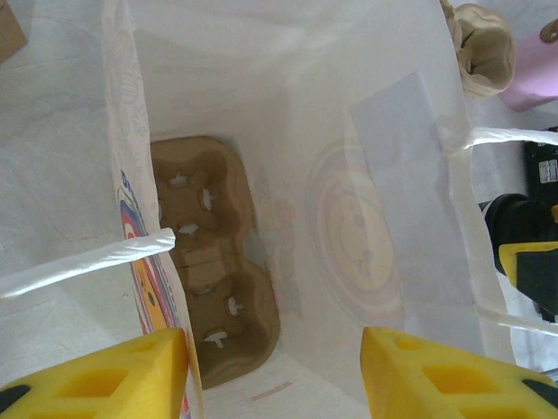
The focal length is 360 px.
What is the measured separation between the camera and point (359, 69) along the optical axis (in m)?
0.166

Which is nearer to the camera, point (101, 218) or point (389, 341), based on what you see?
point (389, 341)

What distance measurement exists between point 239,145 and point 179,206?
8.3 centimetres

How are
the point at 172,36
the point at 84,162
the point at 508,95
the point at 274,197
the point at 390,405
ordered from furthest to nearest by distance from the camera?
1. the point at 508,95
2. the point at 84,162
3. the point at 274,197
4. the point at 172,36
5. the point at 390,405

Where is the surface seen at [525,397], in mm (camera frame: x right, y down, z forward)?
(41, 31, 59)

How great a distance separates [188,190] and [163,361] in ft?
0.931

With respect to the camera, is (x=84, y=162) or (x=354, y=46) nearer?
(x=354, y=46)

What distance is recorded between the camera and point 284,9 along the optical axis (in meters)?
0.146

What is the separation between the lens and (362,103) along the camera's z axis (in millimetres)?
170

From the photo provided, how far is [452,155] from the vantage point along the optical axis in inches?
5.35

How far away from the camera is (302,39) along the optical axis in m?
0.173

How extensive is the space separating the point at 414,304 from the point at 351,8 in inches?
5.41

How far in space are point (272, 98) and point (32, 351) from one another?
0.283 meters

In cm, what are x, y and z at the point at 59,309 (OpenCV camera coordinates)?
(-18.9, 8.6, 29.7)

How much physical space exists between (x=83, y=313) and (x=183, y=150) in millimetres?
168

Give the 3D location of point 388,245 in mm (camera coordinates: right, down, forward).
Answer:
(56, 18, 180)

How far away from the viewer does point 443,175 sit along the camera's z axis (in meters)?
0.142

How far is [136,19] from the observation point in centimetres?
12.9

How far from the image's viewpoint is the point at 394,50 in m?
0.146

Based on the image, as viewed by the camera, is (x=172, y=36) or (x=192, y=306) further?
(x=192, y=306)

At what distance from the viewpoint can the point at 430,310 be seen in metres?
0.163

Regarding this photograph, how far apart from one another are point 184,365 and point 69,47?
1.118 ft

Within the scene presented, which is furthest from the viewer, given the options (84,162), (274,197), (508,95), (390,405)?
(508,95)
